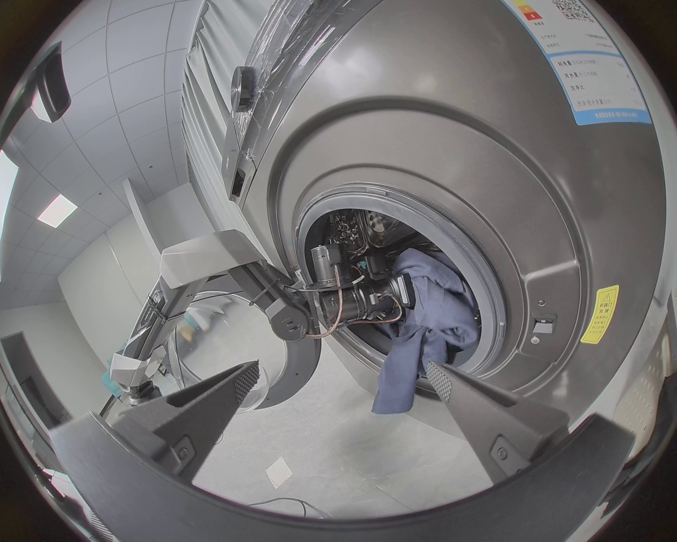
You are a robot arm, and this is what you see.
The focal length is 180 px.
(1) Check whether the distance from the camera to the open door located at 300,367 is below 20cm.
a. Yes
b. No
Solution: b.
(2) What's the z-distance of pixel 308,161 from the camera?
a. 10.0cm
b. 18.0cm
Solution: b.
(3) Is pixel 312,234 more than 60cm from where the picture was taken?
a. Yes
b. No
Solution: b.
